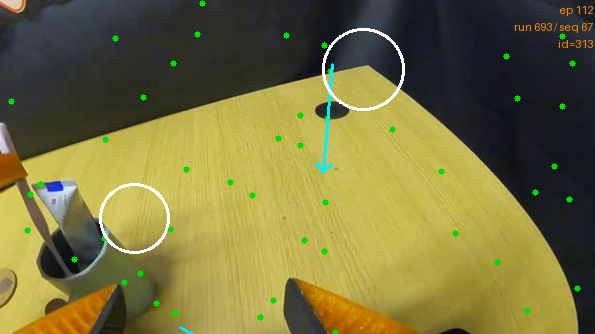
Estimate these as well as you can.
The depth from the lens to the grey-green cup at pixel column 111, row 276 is 204 mm.
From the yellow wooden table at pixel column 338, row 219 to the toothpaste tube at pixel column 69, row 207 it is 256 mm.
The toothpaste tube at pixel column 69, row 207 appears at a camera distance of 189 mm.
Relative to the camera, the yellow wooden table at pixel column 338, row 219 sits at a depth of 325 mm.
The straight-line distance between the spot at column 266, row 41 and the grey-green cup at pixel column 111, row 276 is 499 mm.
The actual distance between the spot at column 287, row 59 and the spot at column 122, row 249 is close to 481 mm.
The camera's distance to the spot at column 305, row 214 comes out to 333 mm.
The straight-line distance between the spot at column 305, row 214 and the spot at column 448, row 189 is 174 mm.
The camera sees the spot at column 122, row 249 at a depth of 229 mm.
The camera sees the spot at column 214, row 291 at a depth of 263 mm.
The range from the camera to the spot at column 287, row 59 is 566 mm.
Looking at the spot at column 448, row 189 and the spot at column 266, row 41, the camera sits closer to the spot at column 448, row 189.
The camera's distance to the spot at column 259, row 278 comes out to 274 mm.
